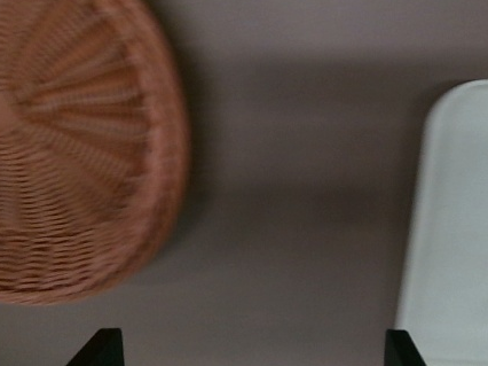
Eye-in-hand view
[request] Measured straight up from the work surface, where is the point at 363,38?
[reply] 0.0 cm
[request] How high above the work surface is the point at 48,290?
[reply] 4.8 cm
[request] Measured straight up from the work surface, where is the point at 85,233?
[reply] 1.6 cm
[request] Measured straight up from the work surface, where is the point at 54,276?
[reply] 3.9 cm
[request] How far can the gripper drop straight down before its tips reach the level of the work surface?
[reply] 18.8 cm
